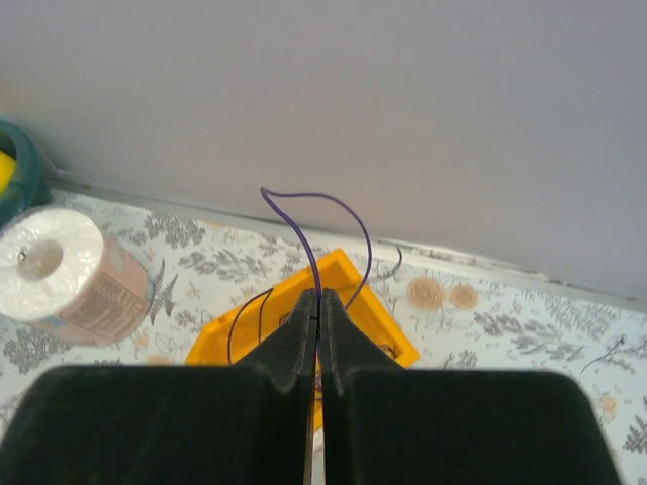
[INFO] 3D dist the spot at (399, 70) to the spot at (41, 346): 447 mm
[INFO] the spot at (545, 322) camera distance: 408 mm
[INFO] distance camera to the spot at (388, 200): 404 mm
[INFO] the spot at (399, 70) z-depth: 268 mm
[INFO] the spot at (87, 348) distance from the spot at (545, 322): 481 mm
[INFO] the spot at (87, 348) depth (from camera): 417 mm
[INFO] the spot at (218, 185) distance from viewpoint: 459 mm
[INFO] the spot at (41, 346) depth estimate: 421 mm
